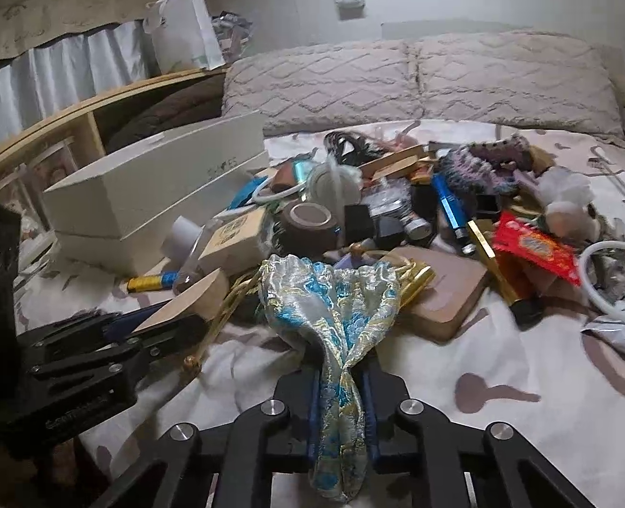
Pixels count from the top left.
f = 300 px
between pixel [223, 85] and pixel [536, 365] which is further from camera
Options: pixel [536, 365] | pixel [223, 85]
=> pixel [223, 85]
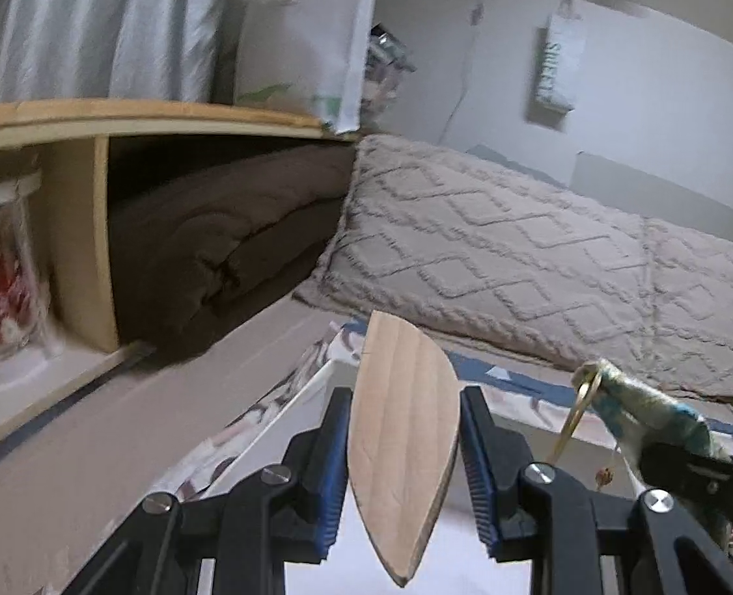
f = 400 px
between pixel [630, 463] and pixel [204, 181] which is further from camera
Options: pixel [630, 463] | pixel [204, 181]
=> pixel [204, 181]
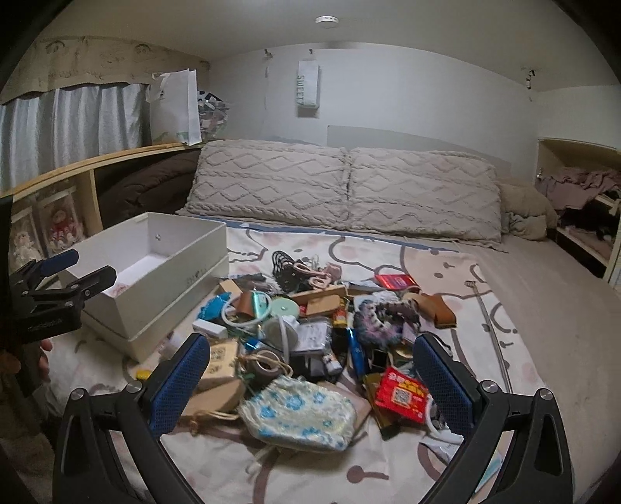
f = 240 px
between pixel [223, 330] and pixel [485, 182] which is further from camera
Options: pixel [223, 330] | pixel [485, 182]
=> pixel [485, 182]
